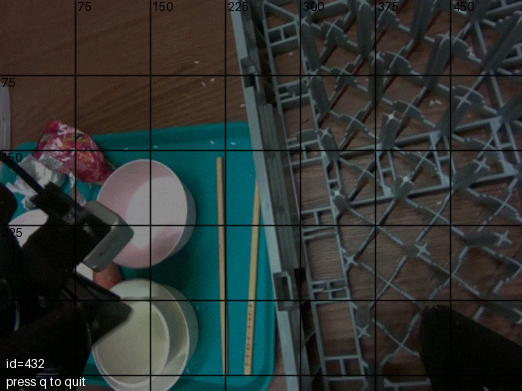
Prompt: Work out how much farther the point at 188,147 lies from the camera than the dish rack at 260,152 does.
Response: Close to 135 mm.

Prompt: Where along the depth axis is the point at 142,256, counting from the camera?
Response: I'd estimate 388 mm.

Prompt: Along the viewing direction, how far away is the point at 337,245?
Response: Maybe 356 mm.

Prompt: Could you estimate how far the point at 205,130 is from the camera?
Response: 410 mm from the camera.

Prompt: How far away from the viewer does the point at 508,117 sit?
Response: Approximately 311 mm.

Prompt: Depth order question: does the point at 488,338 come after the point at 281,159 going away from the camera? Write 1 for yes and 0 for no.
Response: 0

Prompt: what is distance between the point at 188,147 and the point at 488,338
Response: 393 mm

